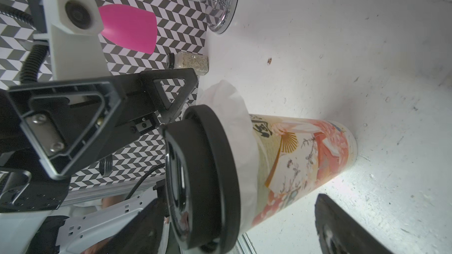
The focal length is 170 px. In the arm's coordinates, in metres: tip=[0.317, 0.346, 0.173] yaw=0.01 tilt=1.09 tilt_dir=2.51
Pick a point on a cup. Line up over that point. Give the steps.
Cup: at (300, 157)
Where the gripper would land: (338, 170)
Offset right in the image ≈ 0.014 m, after correcting for the viewing angle (in raw pixels, the point is left of the landing spot)
Offset up in the image ≈ 0.022 m
Image right, in the arm's axes = (cos(yaw), sin(yaw)) = (cos(0.01), sin(0.01)) = (1.000, 0.010)
Image up, in the arm's axes = (-sin(yaw), cos(yaw)) = (-0.010, 1.000)
Move = offset right × image right + offset up × image up = 0.014 × (1.000, 0.010) + 0.022 × (-0.010, 1.000) = (0.014, 0.022) m
New position = tip + move = (0.317, 0.346) + (0.014, 0.022) = (0.331, 0.368) m
Distance to move = √(0.014² + 0.022²) = 0.026 m
Already lined up (within 0.02 m)? 0.026 ≥ 0.02, so no
